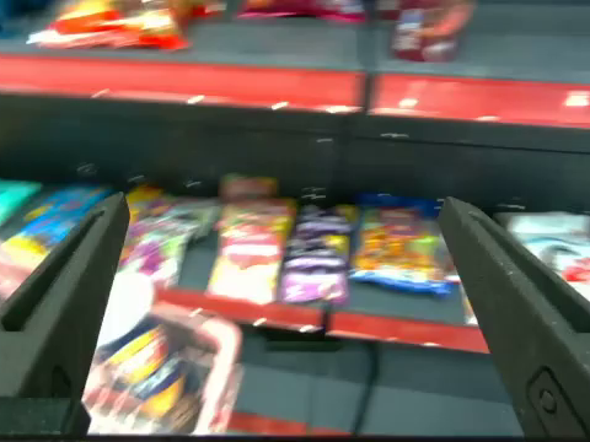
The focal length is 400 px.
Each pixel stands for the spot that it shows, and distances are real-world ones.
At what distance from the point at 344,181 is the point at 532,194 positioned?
379 millimetres

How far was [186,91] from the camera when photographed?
43.5 cm

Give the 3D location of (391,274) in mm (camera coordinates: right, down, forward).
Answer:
(168, 94, 708)

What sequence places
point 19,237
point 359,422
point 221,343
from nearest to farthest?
1. point 221,343
2. point 19,237
3. point 359,422

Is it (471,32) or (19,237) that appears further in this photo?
(19,237)

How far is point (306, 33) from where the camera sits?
1.657 feet

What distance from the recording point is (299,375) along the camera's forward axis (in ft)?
3.308

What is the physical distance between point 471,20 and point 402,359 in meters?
0.811

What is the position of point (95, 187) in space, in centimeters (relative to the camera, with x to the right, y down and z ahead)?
(-46.7, -7.9, 89.4)

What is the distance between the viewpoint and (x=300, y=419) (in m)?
0.941

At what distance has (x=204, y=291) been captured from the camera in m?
0.699

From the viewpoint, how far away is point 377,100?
41.9 centimetres

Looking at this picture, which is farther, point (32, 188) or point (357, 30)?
point (32, 188)

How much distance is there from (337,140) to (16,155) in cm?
75.2

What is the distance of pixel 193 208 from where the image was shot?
85.4cm

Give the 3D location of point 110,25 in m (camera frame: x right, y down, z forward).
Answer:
(-0.215, -0.229, 0.448)

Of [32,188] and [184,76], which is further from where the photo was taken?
[32,188]

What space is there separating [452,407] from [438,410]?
4.0 centimetres

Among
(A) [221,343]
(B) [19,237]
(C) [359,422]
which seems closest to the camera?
(A) [221,343]

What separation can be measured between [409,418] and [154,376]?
0.794 meters

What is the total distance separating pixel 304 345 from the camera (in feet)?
3.415

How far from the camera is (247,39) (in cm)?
48.1

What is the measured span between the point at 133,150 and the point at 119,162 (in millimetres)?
55
